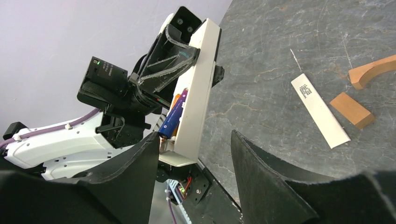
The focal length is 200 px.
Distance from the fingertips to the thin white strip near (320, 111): 283 millimeters.
